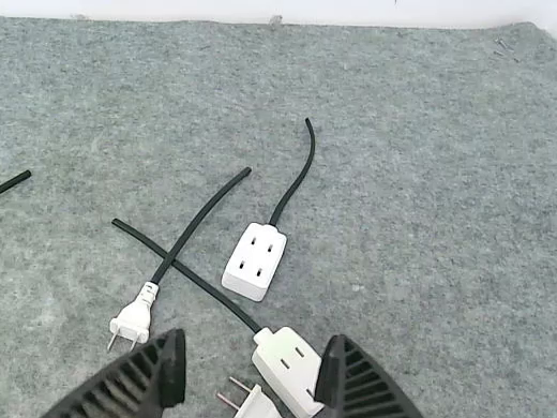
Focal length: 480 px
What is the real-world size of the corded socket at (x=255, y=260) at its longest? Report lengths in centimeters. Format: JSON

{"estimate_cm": 5.2}

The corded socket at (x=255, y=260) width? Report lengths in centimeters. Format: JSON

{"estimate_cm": 3.0}

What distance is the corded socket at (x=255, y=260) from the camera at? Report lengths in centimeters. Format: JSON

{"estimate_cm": 30.9}

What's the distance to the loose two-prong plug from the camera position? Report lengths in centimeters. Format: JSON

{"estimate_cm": 26.8}

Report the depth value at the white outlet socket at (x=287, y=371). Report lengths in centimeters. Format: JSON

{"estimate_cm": 27.4}

